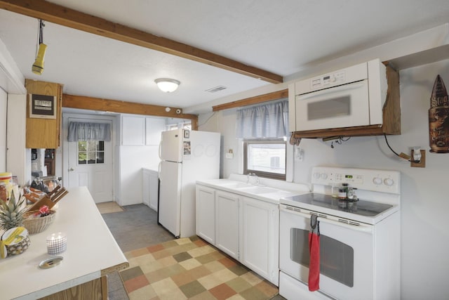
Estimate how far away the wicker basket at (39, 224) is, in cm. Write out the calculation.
Opposite edges: (23, 224), (56, 214)
Real size ≈ 19.9 cm
Size in pixels = sqrt((56 - 23)^2 + (224 - 214)^2) = 34 px
Focal length ≈ 230 px
Depth = focal length * real size / size in pixels = 230 * 19.9 / 34 = 134.6 cm
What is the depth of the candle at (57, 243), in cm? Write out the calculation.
Opposite edges: (56, 232), (56, 255)
Real size ≈ 10.7 cm
Size in pixels = 255 - 232 = 23 px
Depth = focal length * real size / size in pixels = 230 * 10.7 / 23 = 107.0 cm
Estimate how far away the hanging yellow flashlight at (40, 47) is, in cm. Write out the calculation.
Opposite edges: (43, 21), (35, 74)
Real size ≈ 30.1 cm
Size in pixels = sqrt((43 - 35)^2 + (74 - 21)^2) = 54 px
Depth = focal length * real size / size in pixels = 230 * 30.1 / 54 = 128.2 cm
